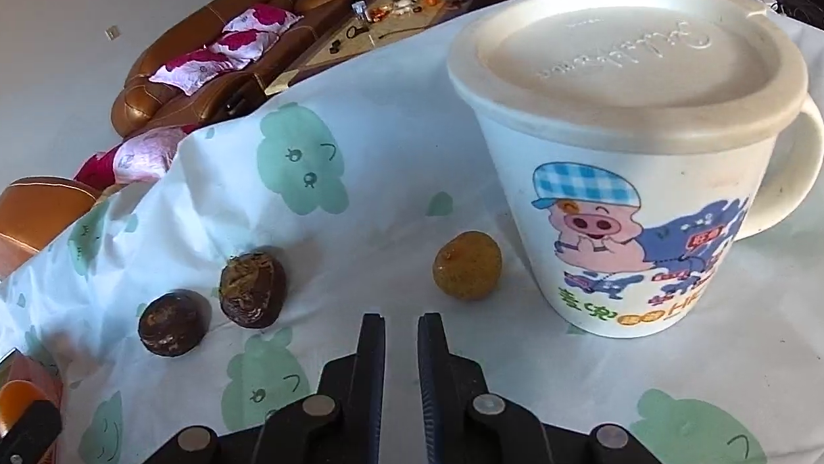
Suppose a toss meant for the small round brown fruit at pixel column 465, row 268 hit the white cartoon cup instead. Did it go wide to the right or left of the target, as seen by the camera? right
If the arm picks up objects in order from the right of the image to the left, which does it grab first, the white cartoon cup or the small round brown fruit at pixel column 465, row 268? the white cartoon cup
Suppose the wrist-camera picture is spun 180 degrees. Of the small round brown fruit at pixel column 465, row 268 or the white cartoon cup, which ends up closer to the image's bottom? the white cartoon cup
